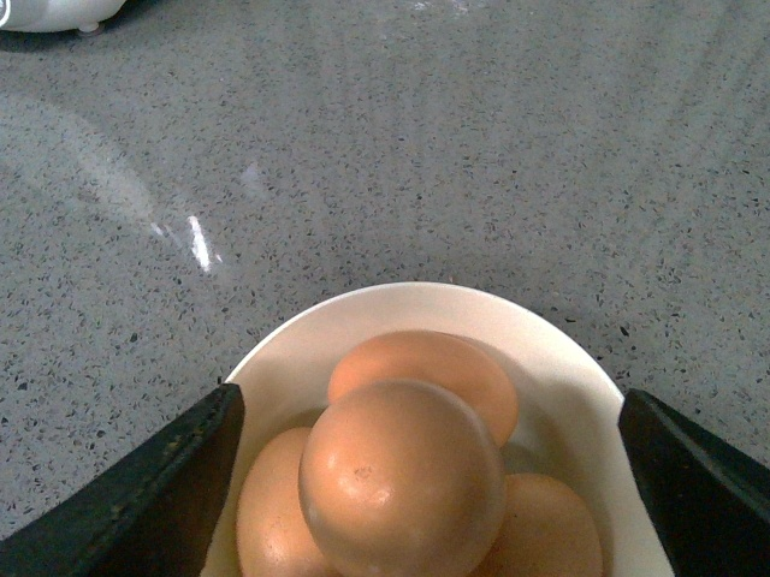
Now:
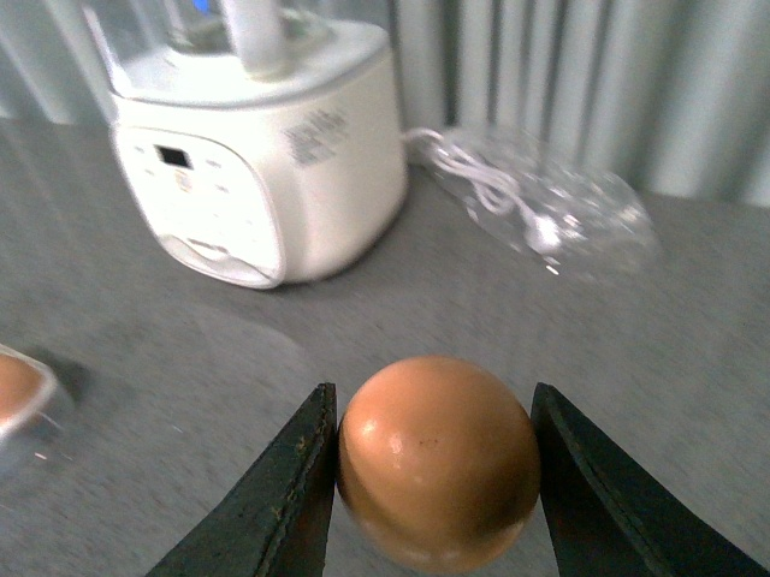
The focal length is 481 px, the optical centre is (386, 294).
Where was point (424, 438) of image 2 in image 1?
moved
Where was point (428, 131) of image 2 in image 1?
out of view
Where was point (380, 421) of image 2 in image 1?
moved
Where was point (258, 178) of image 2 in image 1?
out of view
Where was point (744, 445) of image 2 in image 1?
[537, 120]
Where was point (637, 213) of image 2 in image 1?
out of view
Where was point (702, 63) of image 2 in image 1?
out of view
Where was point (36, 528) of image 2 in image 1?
out of view
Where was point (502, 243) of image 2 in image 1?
out of view
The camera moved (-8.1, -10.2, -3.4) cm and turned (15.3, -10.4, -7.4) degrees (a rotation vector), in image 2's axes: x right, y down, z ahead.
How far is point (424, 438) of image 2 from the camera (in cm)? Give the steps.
In image 1: it moved, so can't triangulate
Depth by eye ≈ 8.4 cm
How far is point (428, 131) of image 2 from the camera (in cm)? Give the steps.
In image 1: out of view, so can't triangulate
Depth by eye ≈ 52.9 cm
